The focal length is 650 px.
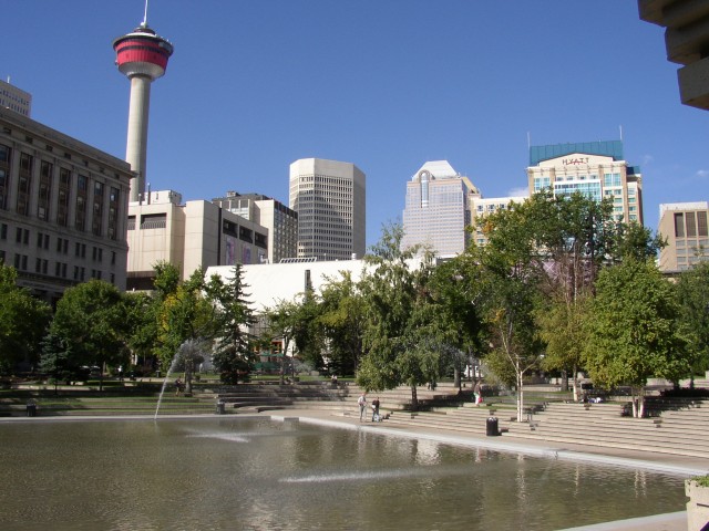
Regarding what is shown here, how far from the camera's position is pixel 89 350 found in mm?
53969

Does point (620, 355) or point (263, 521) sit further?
point (620, 355)

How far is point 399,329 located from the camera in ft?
150

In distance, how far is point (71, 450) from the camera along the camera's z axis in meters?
27.2

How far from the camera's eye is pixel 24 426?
124 feet

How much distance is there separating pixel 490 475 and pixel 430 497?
4.66m

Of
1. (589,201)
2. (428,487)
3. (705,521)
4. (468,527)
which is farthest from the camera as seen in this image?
(589,201)

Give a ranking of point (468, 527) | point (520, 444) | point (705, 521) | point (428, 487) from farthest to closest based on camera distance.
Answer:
point (520, 444), point (428, 487), point (468, 527), point (705, 521)

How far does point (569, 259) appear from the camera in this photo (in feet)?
195

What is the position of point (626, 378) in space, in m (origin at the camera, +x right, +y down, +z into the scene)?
(13.21, 5.51, 31.45)

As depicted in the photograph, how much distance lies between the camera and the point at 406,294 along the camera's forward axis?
45938 mm

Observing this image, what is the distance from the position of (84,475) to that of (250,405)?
31828mm

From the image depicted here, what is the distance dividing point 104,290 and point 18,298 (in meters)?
10.8

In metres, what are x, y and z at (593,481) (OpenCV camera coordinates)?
(7.45, 6.76, 20.20)

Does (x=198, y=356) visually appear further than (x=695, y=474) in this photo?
Yes

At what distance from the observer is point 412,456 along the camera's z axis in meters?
26.5

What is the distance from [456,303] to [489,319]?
3453 millimetres

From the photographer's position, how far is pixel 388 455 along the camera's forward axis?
26797mm

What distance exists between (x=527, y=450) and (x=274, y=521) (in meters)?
16.0

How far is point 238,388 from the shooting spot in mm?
57781

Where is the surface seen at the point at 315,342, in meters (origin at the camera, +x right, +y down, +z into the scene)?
(-4.52, 8.85, 74.44)

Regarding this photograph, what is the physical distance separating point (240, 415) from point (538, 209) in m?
32.6

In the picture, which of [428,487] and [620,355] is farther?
[620,355]
